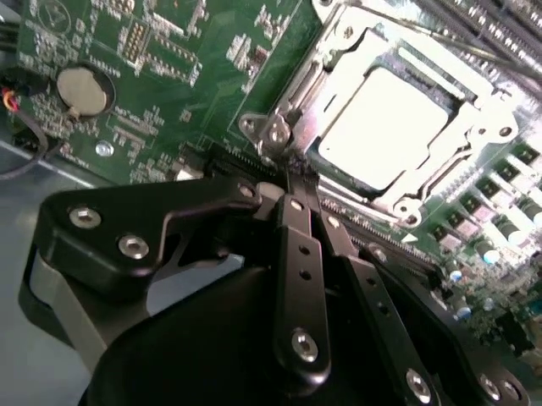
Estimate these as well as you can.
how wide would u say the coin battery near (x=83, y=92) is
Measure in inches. 0.9 inches
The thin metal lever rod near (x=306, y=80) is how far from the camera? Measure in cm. 12.9 centimeters
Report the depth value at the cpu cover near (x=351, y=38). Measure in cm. 12.0 centimeters
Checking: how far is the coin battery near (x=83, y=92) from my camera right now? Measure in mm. 136 millimeters
